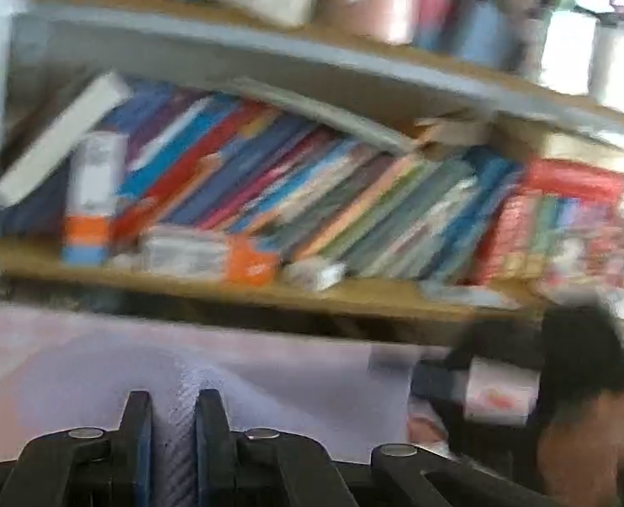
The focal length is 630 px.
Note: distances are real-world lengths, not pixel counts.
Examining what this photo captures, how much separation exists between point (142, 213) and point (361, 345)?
11.28 inches

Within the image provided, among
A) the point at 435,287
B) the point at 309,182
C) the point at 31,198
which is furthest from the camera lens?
the point at 435,287

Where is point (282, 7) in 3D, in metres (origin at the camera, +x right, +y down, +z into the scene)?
(-0.020, -0.230, 0.559)

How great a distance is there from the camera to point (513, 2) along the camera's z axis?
0.66 m

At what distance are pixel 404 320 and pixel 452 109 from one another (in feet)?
1.05

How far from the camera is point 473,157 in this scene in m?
0.83

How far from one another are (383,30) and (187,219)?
302mm

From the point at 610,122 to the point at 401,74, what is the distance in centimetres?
28.2

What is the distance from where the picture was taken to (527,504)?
7.9cm

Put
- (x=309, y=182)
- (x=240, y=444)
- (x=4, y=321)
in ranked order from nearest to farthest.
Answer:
(x=240, y=444), (x=4, y=321), (x=309, y=182)

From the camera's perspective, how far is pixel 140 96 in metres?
0.65

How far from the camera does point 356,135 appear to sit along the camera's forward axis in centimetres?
71.8

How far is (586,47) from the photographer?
68.3cm

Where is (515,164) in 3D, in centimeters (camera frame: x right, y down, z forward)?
(27.3, -11.5, 80.3)

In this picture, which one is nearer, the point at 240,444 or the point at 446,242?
the point at 240,444

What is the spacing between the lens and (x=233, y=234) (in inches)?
28.58

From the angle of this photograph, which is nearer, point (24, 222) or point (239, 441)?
point (239, 441)

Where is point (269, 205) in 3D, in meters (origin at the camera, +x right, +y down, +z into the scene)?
(-0.049, -0.055, 0.727)

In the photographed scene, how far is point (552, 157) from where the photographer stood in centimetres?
81.7

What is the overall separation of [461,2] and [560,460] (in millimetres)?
528

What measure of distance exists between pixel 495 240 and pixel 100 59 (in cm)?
58.9

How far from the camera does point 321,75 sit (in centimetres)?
87.5

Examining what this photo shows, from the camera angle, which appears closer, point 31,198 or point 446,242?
point 31,198
